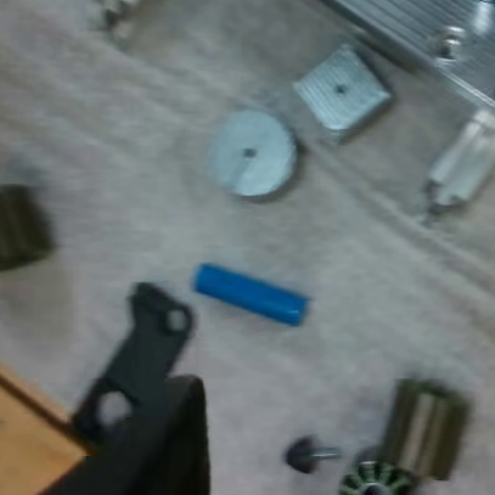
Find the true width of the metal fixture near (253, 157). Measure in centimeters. The metal fixture near (253, 157): about 4.8 cm.
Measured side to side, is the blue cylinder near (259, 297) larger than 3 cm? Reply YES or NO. NO
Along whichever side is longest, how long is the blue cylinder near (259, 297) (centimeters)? Estimated 6.6 cm.
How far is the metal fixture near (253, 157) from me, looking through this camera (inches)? Estimated at 16.3 in.
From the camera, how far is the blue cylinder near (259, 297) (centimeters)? It's about 42.0 cm away.
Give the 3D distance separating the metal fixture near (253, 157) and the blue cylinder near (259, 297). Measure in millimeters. That's roughly 79 mm.
